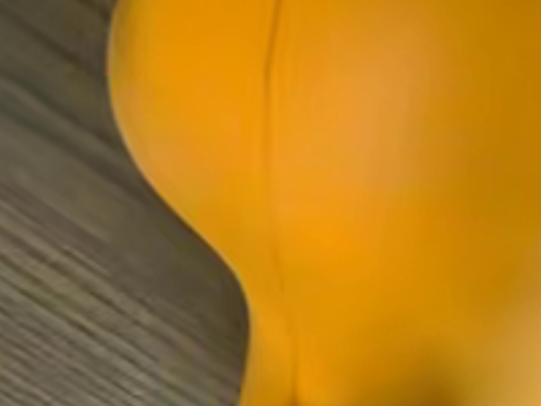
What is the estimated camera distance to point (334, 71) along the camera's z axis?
7.8 centimetres

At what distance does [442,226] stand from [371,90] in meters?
0.014

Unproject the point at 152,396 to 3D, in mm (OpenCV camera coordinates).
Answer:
(-18, 31, 140)

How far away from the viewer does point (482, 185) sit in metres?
0.079

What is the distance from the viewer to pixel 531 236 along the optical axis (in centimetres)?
8.1

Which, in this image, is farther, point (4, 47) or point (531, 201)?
point (4, 47)

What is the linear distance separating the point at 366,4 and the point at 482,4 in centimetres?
1.0

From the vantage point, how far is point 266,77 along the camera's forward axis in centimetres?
7.9

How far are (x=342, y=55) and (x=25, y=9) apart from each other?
2.50 inches

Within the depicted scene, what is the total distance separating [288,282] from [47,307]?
0.064 metres

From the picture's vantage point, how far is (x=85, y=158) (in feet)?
0.427

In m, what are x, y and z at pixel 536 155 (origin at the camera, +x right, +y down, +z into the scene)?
(0.025, -0.004, 0.080)

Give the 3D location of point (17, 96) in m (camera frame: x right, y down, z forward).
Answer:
(-0.036, -0.015, 0.128)

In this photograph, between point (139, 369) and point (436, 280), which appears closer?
point (436, 280)

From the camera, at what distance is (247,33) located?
0.263 feet

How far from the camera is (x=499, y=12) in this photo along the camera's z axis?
78 mm

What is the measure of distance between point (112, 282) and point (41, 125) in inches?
1.00

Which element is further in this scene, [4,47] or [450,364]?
[4,47]

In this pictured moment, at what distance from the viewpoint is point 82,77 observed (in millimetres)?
127

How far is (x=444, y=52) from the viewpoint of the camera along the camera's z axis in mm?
77

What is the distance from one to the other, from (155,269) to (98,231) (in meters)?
0.010
